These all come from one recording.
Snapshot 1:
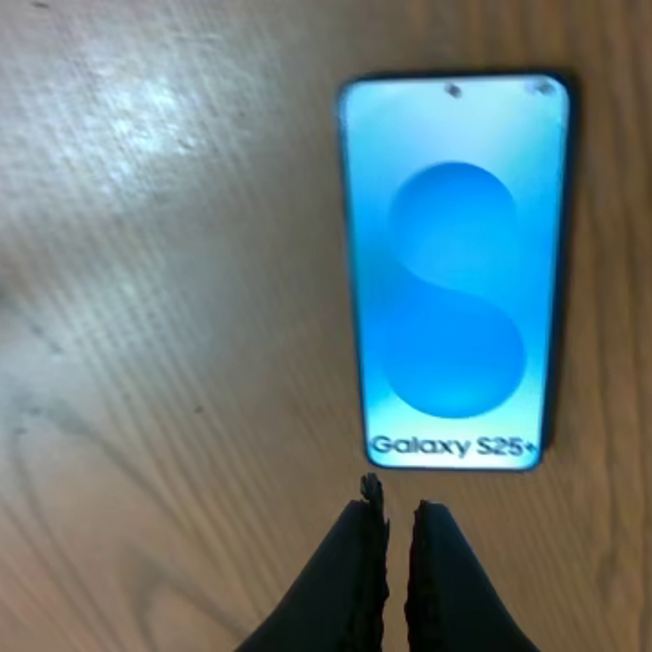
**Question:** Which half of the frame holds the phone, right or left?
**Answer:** Right

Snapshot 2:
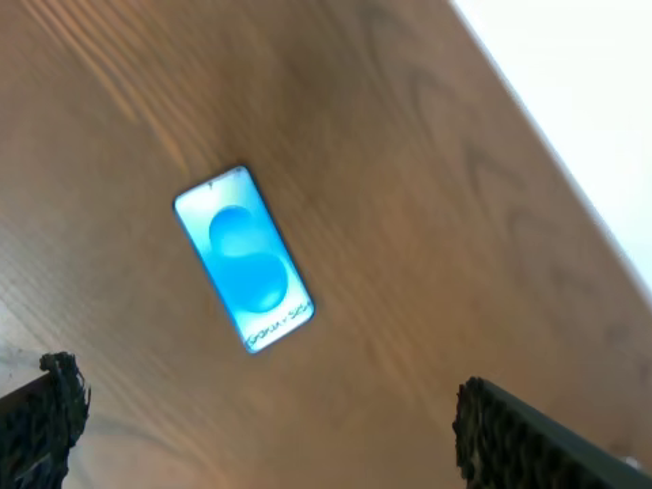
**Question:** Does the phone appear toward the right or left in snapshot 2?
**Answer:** Left

